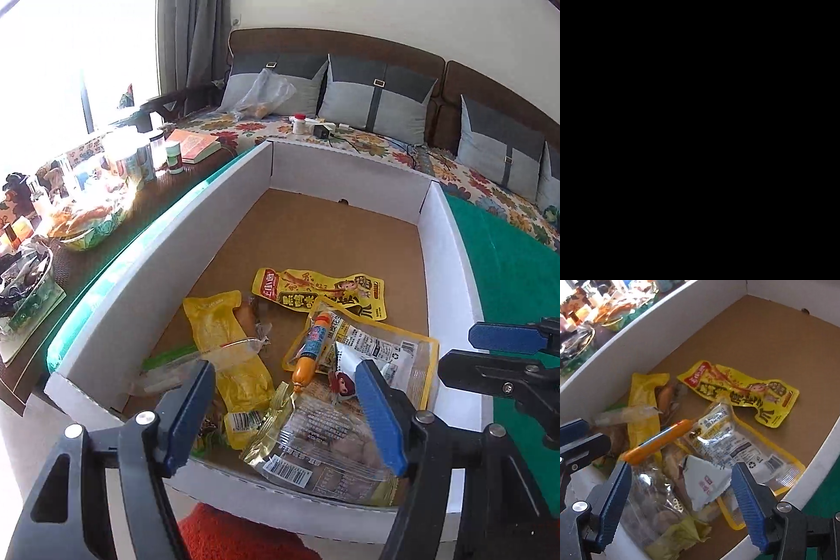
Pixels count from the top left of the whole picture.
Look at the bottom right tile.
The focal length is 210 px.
distance the box near 709,285 to the point at 727,311: 0.070 m
camera depth of the white torn packet near 705,482: 0.196 m
depth to the point at 577,294: 0.892 m
farther one between the point at 639,371 and the point at 657,427: the point at 639,371
the point at 817,339/the box near 709,285 farther from lens: the box near 709,285
the point at 727,311 vs the point at 577,285 farther: the point at 577,285
the point at 817,488 distance to camera: 0.116 m
d(the white torn packet near 705,482, the point at 639,371): 0.239 m
